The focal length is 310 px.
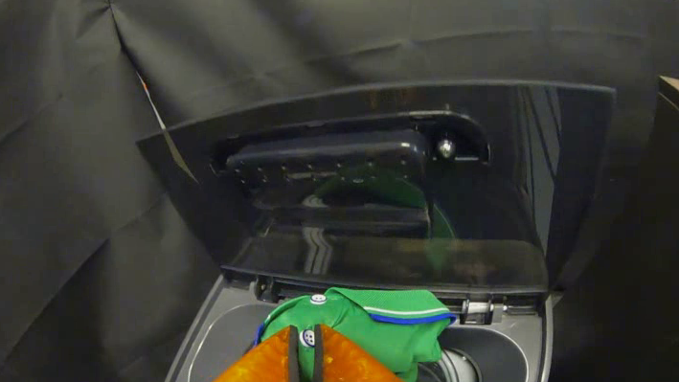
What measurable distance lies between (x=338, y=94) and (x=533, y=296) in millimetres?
276

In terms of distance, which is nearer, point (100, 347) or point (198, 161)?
point (198, 161)

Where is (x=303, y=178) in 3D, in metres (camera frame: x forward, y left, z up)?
(0.227, 0.026, 0.010)

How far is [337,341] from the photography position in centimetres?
12.2

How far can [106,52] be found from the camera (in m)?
0.48

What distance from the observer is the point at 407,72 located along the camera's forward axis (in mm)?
599

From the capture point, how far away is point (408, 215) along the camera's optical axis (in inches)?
9.29

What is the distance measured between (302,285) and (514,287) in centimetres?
22.4

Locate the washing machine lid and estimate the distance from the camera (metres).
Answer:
(390, 177), 0.209 metres

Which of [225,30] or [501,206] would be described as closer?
[501,206]

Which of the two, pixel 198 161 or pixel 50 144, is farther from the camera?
pixel 50 144

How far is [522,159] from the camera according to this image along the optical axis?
6.86 inches

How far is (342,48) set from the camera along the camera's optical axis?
1.908 ft

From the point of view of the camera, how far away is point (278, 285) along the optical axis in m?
0.34

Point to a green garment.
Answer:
[375,325]

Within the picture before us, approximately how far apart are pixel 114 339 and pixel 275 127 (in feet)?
2.53

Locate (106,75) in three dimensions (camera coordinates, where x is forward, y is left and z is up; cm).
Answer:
(49.3, 49.1, 29.4)

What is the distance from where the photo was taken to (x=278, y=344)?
0.12 meters

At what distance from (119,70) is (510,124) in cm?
72.6
